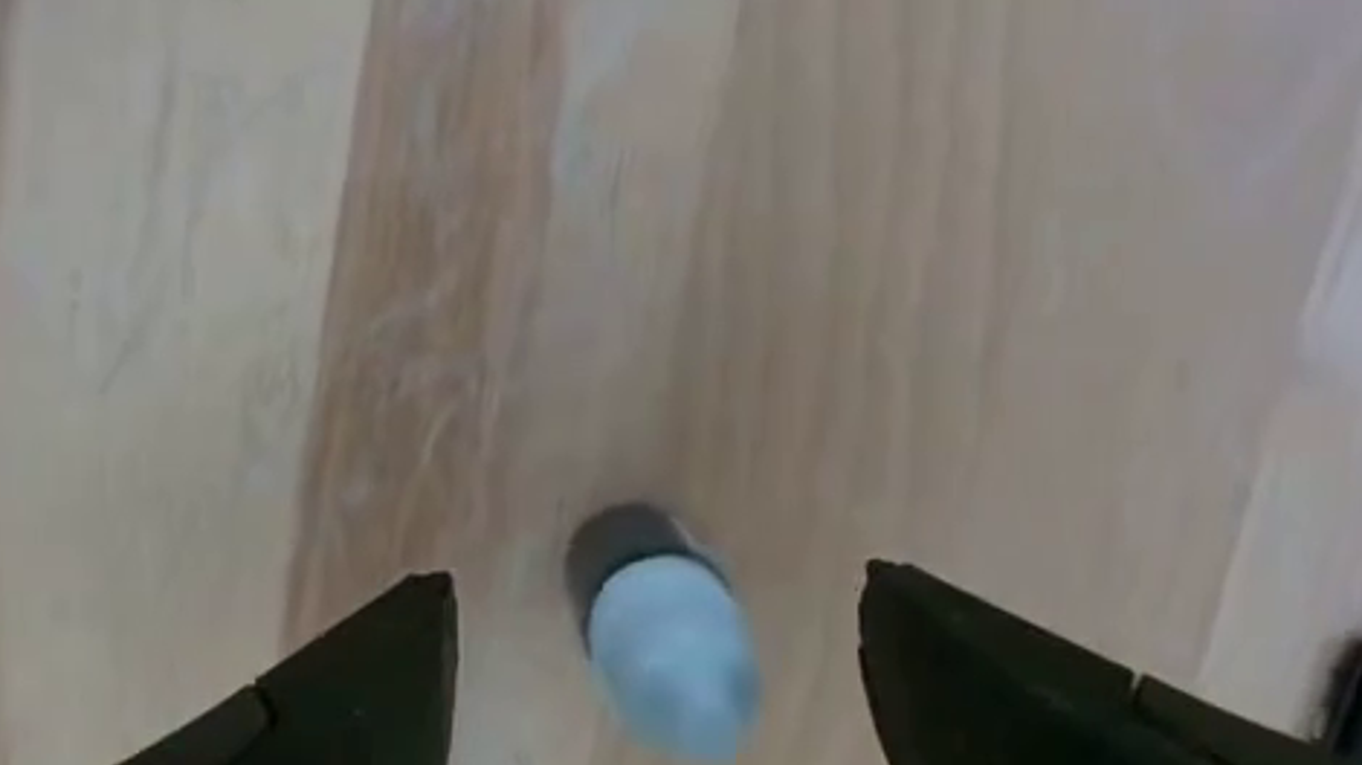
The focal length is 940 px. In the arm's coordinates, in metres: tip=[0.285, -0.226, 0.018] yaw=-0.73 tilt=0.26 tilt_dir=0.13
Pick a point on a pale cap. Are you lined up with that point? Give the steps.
Pale cap: at (662, 641)
Going straight down, the gripper lands at: (650, 591)
Offset right in the image ≈ -0.003 m
Offset up in the image ≈ 0.001 m
Image right, in the arm's axes = (cos(yaw), sin(yaw)) = (cos(-0.73), sin(-0.73)) = (0.745, -0.667)
Image up, in the arm's axes = (-sin(yaw), cos(yaw)) = (0.667, 0.745)
Move = offset right · image right + offset up · image up = -0.003 · (0.745, -0.667) + 0.001 · (0.667, 0.745) = (-0.002, 0.003) m
New position = tip + move = (0.285, -0.226) + (-0.002, 0.003) = (0.283, -0.223) m
Distance to move = √((-0.002)² + 0.003²) = 0.004 m
Lined up (within 0.02 m)? 0.004 < 0.02, so yes
